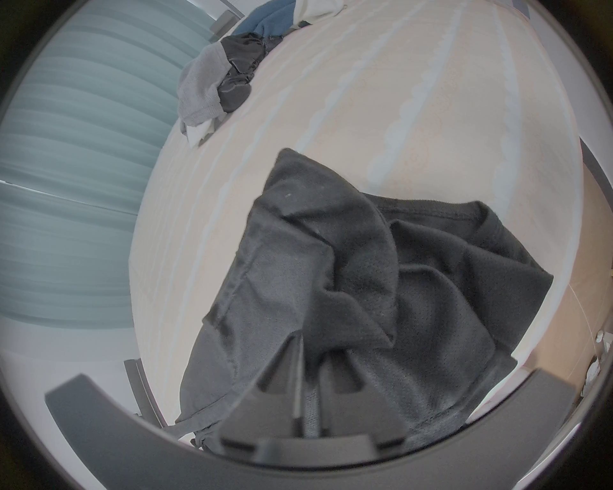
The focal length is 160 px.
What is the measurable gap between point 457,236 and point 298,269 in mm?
97

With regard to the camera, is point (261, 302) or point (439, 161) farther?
point (261, 302)

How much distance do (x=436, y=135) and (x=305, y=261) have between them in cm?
12.4

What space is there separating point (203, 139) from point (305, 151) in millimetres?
288

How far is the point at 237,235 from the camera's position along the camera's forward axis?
161 mm

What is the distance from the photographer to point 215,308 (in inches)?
5.89

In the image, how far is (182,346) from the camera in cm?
21.8

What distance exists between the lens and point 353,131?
4.42 inches

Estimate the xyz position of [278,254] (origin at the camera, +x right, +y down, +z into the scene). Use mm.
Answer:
(-19, 6, 117)

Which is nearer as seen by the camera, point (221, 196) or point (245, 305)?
point (245, 305)

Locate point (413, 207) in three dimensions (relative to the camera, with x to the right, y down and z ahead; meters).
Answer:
(0.062, -0.022, 0.084)

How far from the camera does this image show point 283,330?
0.111 metres

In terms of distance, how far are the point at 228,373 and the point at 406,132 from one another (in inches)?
10.06

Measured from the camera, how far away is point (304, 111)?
14.1cm

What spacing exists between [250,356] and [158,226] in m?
0.452

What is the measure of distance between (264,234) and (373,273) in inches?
3.20

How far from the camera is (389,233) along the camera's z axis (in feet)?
0.267

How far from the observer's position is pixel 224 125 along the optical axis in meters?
0.229

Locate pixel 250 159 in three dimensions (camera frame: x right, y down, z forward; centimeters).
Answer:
(-6.3, -9.8, 17.0)

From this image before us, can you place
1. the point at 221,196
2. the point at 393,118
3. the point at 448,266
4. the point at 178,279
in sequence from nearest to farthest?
the point at 448,266
the point at 393,118
the point at 221,196
the point at 178,279

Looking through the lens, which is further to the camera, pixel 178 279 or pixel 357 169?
pixel 178 279

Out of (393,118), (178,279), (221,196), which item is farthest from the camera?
(178,279)

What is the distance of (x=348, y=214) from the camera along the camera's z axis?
0.093 metres
